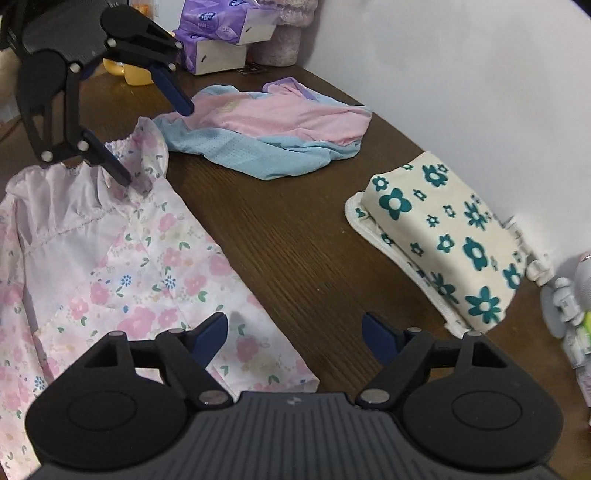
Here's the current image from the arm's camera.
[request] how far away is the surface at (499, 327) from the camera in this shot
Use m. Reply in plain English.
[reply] 0.228 meters.
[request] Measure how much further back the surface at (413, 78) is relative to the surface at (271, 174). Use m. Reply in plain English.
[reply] About 0.078 meters further away.
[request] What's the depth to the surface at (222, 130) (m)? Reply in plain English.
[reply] Roughly 0.266 meters from the viewpoint.
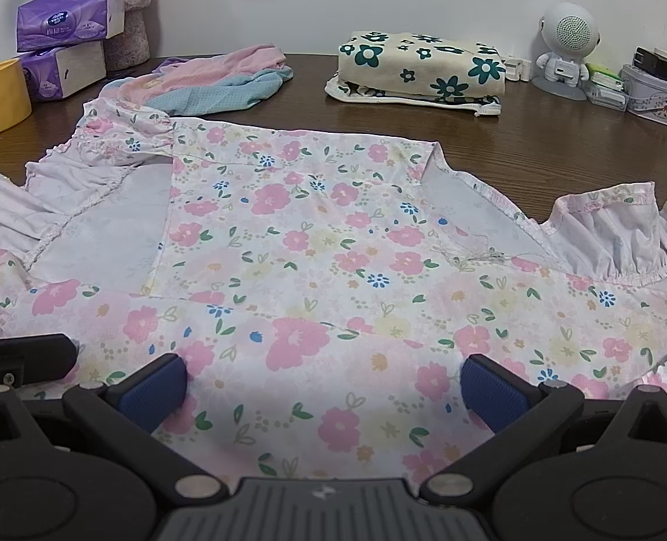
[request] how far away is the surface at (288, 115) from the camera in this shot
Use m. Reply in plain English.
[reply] 0.369 meters.
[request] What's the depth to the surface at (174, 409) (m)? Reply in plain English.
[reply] Roughly 0.132 meters from the viewpoint.
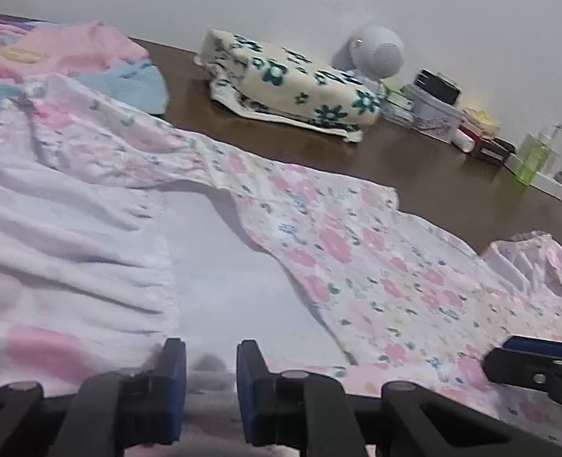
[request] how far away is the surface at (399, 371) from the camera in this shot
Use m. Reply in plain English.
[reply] 0.212 meters.
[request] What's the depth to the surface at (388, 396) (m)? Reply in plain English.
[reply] Roughly 0.095 meters from the viewpoint.
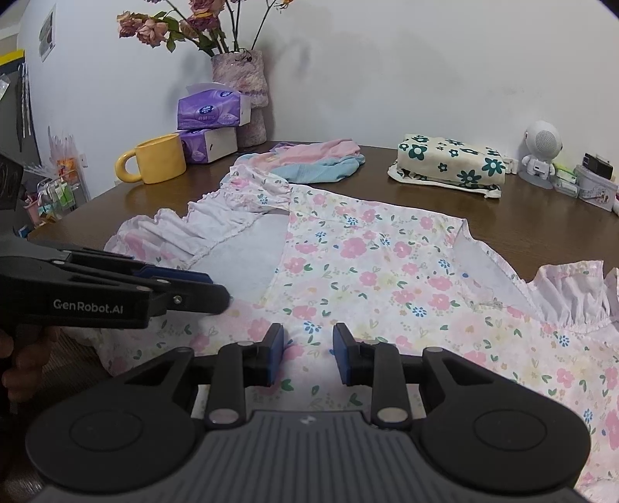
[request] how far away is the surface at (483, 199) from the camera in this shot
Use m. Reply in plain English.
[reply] 0.353 meters.
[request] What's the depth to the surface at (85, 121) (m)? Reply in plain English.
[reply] Roughly 1.032 meters from the viewpoint.
